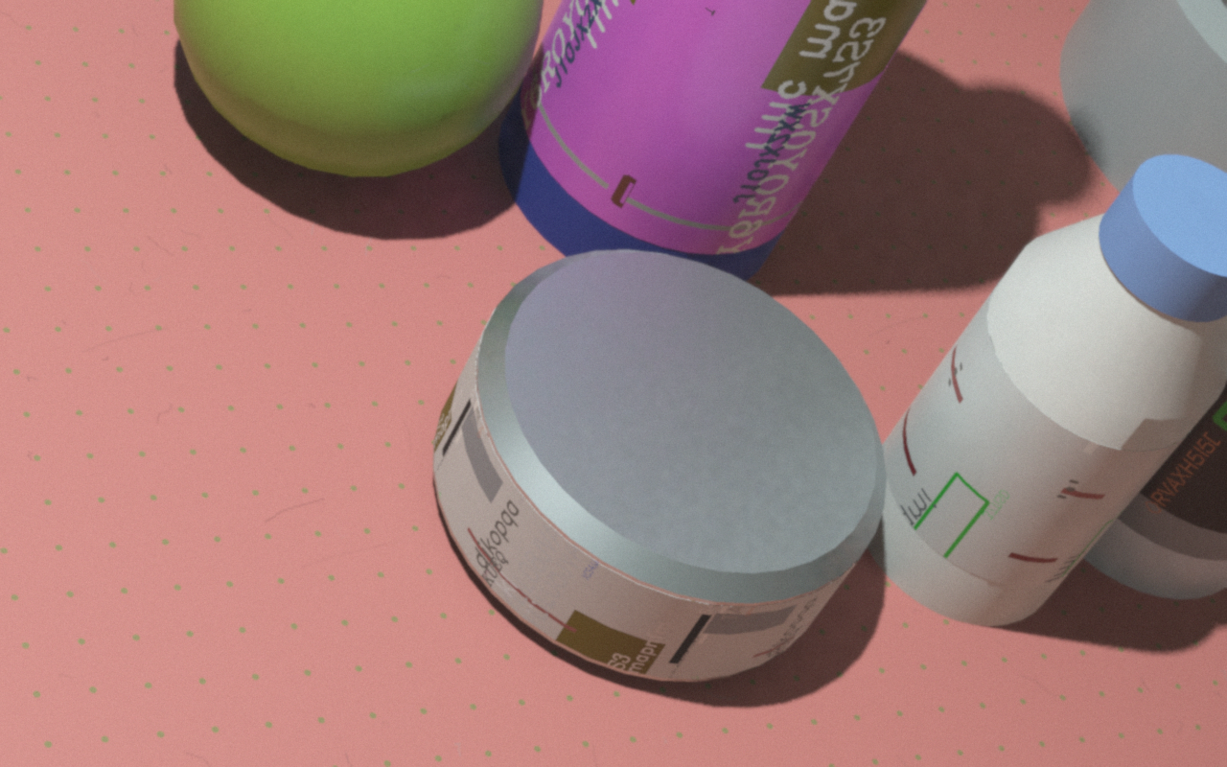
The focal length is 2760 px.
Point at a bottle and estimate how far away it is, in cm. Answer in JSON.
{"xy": [1060, 399], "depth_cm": 52.1}
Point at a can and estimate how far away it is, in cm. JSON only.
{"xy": [658, 465], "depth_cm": 51.6}
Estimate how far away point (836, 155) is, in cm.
64.7
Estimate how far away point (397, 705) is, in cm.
50.4
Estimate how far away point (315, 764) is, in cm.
49.0
